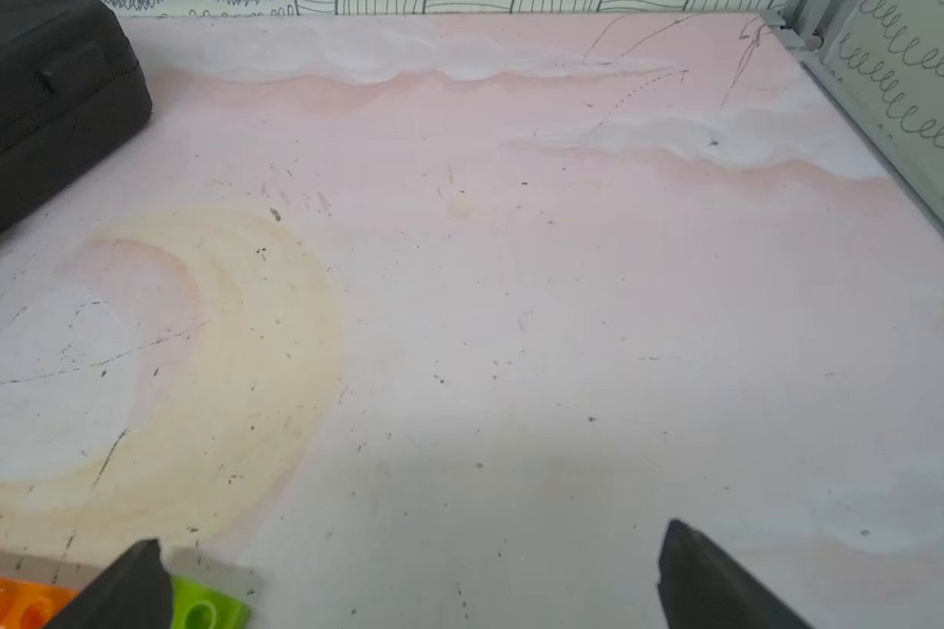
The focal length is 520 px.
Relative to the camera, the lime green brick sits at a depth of 140 mm.
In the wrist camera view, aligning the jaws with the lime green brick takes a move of 55 mm left and 54 mm down.
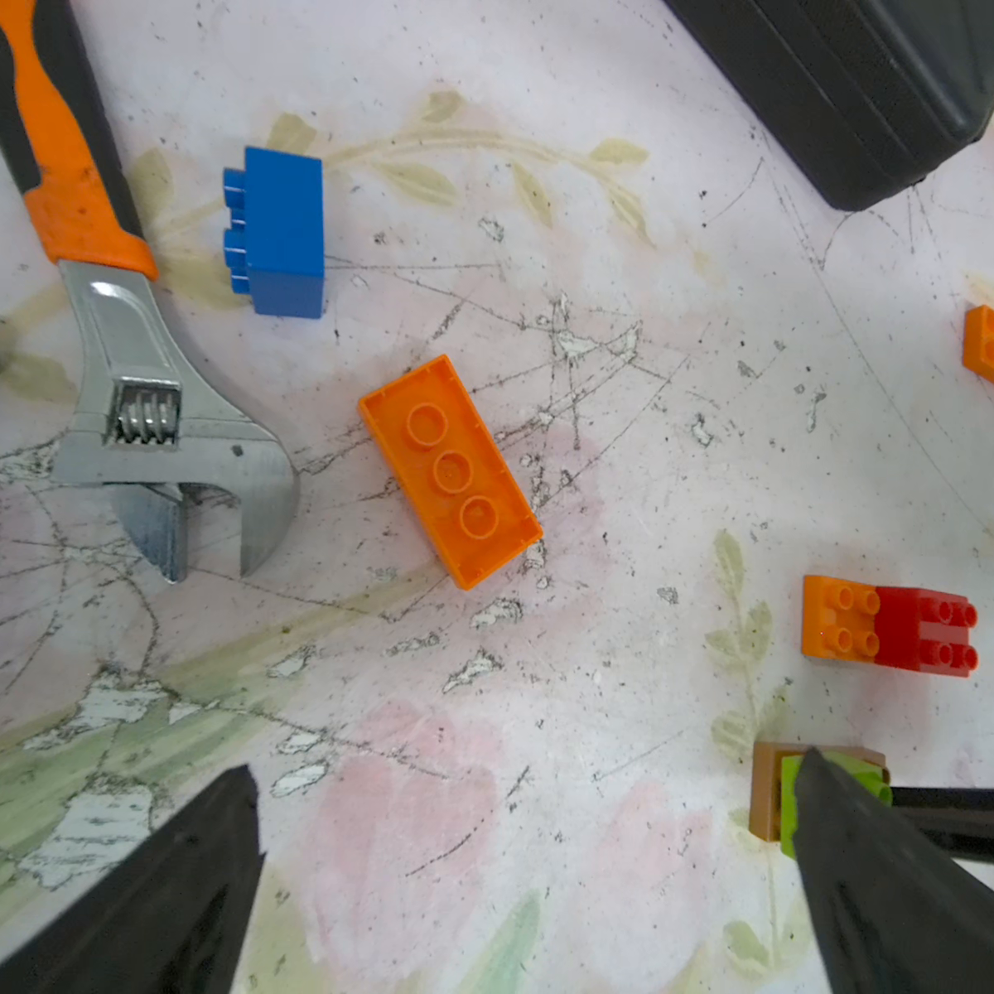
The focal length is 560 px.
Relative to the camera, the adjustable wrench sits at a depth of 147 mm.
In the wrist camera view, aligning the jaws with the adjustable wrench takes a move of 98 mm left and 33 mm up.
